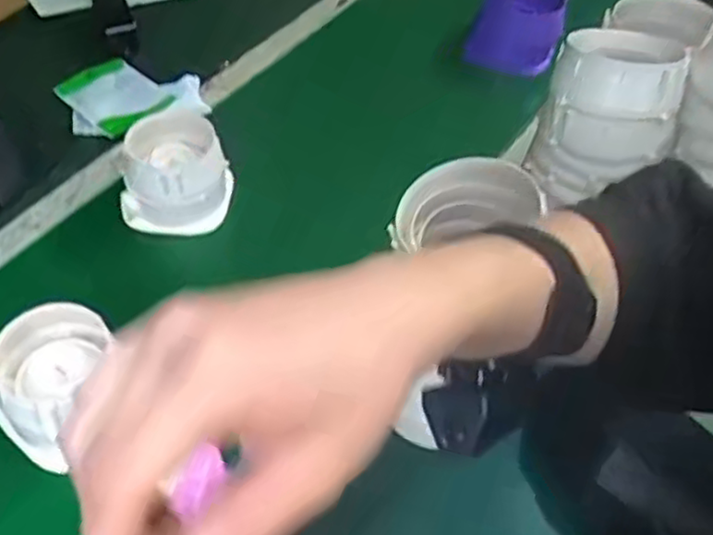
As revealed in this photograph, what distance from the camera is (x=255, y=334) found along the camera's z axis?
215 millimetres

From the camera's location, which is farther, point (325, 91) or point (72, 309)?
point (325, 91)

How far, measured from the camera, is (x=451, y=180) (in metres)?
0.61

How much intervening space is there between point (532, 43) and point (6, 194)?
0.84m

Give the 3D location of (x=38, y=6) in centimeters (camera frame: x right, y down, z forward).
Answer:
(-52.6, -43.3, 116.7)

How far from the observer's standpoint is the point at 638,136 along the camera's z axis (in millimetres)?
729

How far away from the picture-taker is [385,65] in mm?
1376

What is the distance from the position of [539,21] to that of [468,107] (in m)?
0.39

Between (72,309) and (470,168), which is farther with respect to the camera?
(72,309)

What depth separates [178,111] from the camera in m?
0.96

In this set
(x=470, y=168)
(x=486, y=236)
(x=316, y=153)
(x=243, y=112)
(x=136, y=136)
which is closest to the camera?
(x=486, y=236)

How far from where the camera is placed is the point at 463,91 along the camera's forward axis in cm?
147.8

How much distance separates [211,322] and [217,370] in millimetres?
19

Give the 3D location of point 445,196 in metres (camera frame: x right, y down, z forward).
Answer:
(0.075, -0.060, 0.628)

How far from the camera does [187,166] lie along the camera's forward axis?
0.91 m

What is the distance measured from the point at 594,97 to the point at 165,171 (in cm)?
50.1

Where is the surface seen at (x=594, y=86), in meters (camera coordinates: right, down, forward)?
(0.222, -0.170, 0.708)

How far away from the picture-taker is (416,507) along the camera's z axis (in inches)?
30.71

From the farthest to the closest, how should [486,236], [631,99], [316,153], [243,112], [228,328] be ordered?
[316,153]
[243,112]
[631,99]
[486,236]
[228,328]

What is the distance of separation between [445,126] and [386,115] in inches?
6.08

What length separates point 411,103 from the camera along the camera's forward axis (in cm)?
146.9

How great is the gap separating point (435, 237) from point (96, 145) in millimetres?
526

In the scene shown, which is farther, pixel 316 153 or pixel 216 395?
pixel 316 153
